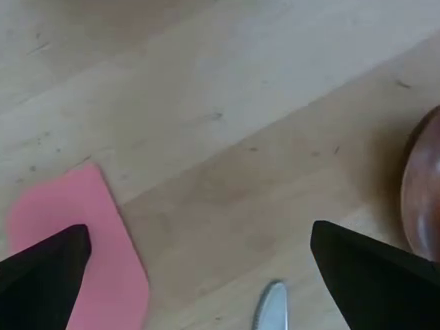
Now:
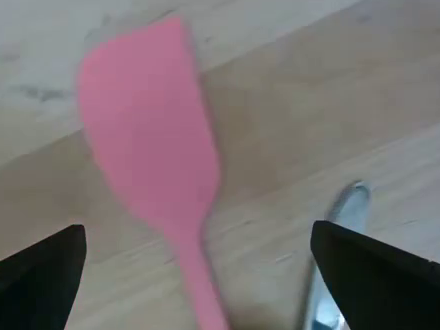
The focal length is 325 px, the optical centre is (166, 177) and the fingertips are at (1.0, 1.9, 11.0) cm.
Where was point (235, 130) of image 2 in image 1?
[157, 250]
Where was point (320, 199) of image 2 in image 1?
[244, 299]
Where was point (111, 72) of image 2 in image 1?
[40, 210]
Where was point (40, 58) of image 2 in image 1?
out of view
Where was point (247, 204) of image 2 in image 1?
[178, 313]
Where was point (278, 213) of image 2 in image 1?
[208, 317]
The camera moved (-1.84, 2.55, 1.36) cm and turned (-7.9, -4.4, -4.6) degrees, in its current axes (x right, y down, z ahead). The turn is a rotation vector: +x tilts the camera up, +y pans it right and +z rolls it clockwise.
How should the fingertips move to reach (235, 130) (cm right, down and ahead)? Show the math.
Same point in image 1: (157, 250)
Lens distortion: small
Corrected for the turn = (157, 250) rotated by (7.9, 4.4, 4.6) degrees = (178, 204)
Disparity in y = 204 - 130 = 74 px
Pixels from centre = 204 - 177 = 27 px
Depth = (focal length × move down - pixels from centre × move ahead) / disparity = (325 × 2.55 - 27 × 1.36) / 74 = (828.75 - 36.72) / 74 = 792.03 / 74 = 10.7 cm
Right of the camera = (x - centre x) × depth / focal length = (235 - 166) × 10.7 / 325 = 2.3 cm
Down from the camera = (y - centre y) × depth / focal length = (130 - 177) × 10.7 / 325 = -1.5 cm
Offset = (right, down, depth) - fingertips = (2.3, -1.5, 10.7) - (1.0, 1.9, 11.0) = (1.3, -3.4, -0.3) cm
Would the fingertips close on that exact spot? no
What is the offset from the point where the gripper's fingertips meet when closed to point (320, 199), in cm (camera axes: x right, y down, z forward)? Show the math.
Same point in image 1: (244, 299)
Lens distortion: small
Corrected for the turn = (244, 299) rotated by (7.9, 4.4, 4.6) degrees = (259, 259)
Disparity in x = 259 - 320 = -61 px
Pixels from centre = 259 - 166 = 93 px
Depth = (focal length × move right - pixels from centre × move ahead) / disparity = (325 × (-1.84) - 93 × 1.36) / (-61) = (-598 - 126.48) / (-61) = -724.48 / (-61) = 11.9 cm
Right of the camera = (x - centre x) × depth / focal length = (320 - 166) × 11.9 / 325 = 5.6 cm
Down from the camera = (y - centre y) × depth / focal length = (199 - 177) × 11.9 / 325 = 0.8 cm
Offset = (right, down, depth) - fingertips = (5.6, 0.8, 11.9) - (1.0, 1.9, 11.0) = (4.6, -1.1, 0.9) cm
Would the fingertips close on that exact spot? maybe
